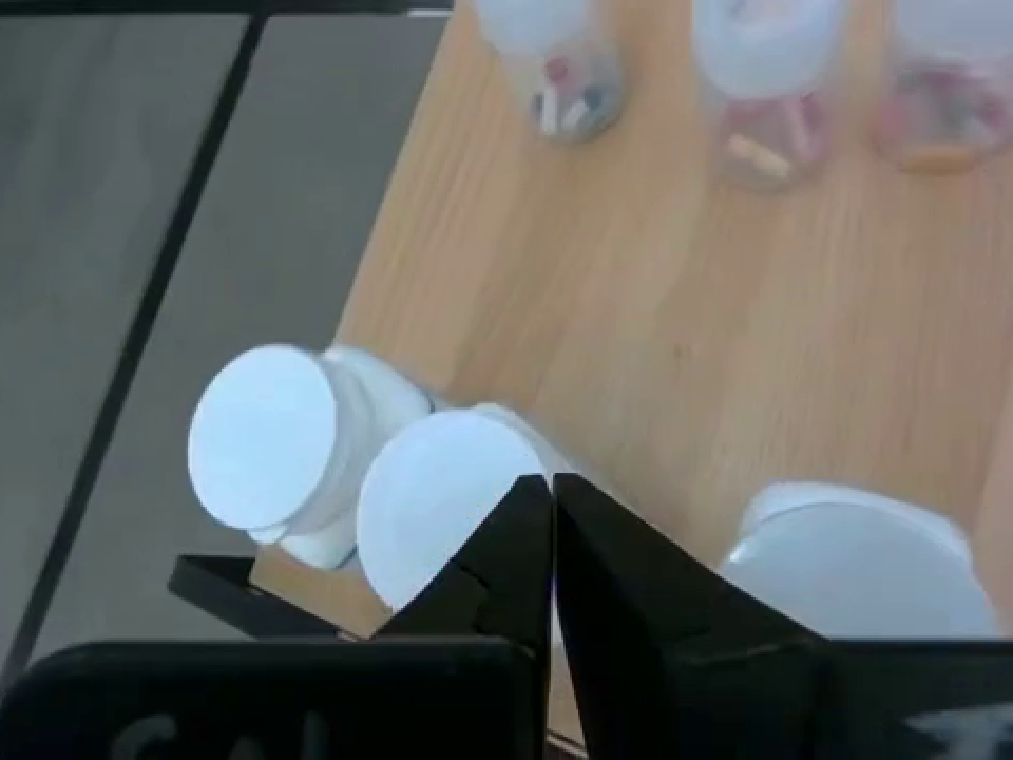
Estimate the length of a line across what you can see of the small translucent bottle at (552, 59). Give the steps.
Physical size ≈ 3.1 cm
Endpoints: (512, 79), (609, 33)
Size in the image = √((609 - 512)² + (79 - 33)²) = 107 px
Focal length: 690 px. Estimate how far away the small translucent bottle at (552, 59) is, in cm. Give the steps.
Distance = focal length × physical size / size in the image = 690 × 3.1 / 107 = 20.0 cm
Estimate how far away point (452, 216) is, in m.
0.234
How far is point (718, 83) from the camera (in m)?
0.165
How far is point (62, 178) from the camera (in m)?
1.915
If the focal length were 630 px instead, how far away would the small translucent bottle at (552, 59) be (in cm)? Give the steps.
Distance = focal length × physical size / size in the image = 630 × 3.1 / 107 = 18.3 cm
